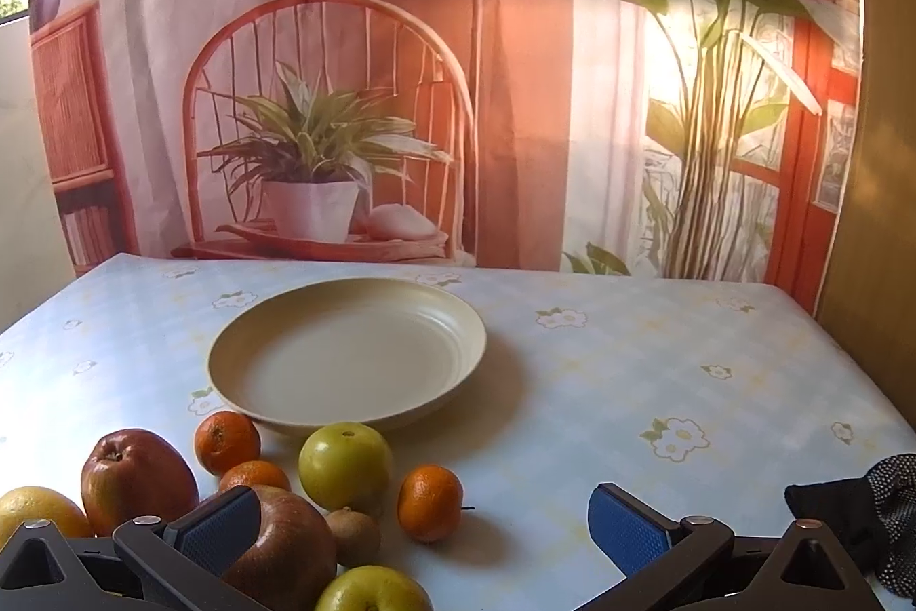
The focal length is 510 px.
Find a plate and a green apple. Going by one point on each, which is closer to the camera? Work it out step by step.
Plate: pixel (347, 358), depth ≈ 36.5 cm
Green apple: pixel (347, 465), depth ≈ 23.0 cm
Depths: 23.0 < 36.5
Closer to the camera: green apple
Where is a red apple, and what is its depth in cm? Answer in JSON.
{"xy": [134, 479], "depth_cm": 20.0}
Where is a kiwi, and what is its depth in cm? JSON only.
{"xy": [351, 533], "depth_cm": 21.2}
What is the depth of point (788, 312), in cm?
42.8
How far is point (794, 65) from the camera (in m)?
0.402
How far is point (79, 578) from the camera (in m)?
0.061
